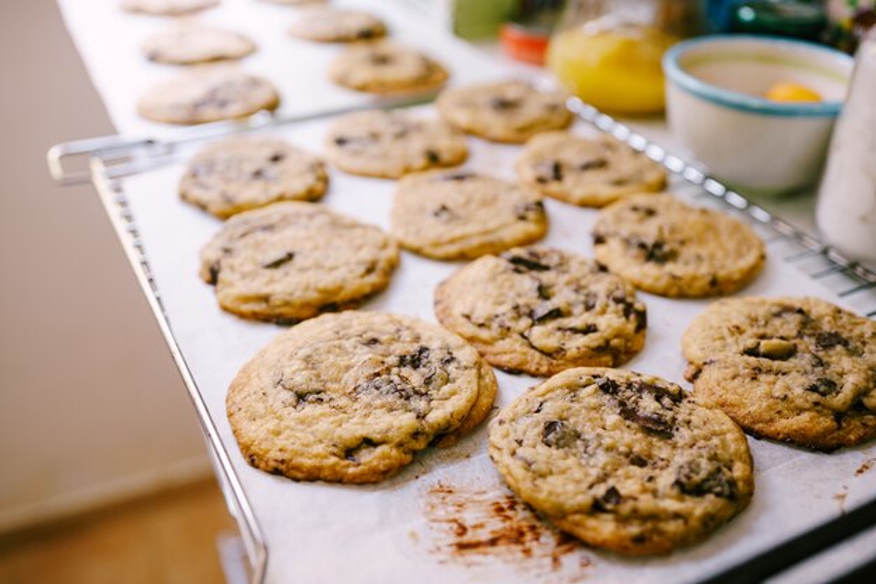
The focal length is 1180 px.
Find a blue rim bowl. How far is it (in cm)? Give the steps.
Pixel: (745, 98)
Edges: (663, 66), (841, 101)
Size in the image = √((841 − 663)² + (101 − 66)²) = 181 px
True size ≈ 12.8 cm
Depth = focal length × true size ÷ size in the image = 1180 × 12.8 ÷ 181 = 83.4 cm
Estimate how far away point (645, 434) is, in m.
0.640
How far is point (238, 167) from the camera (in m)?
0.869
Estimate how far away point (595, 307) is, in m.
0.734
